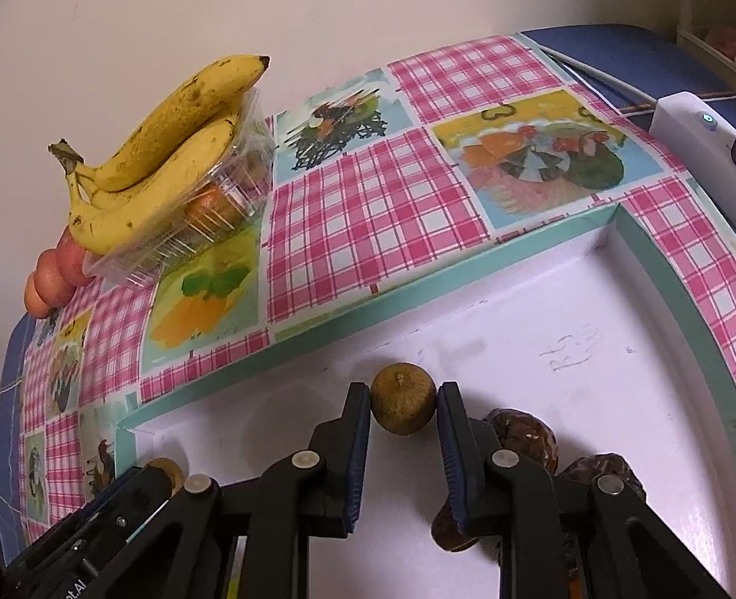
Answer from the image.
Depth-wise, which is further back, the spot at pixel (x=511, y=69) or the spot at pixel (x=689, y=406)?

spot at pixel (x=511, y=69)

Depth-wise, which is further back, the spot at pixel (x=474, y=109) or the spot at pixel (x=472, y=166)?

spot at pixel (x=474, y=109)

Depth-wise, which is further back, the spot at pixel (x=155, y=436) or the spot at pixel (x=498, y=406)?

spot at pixel (x=155, y=436)

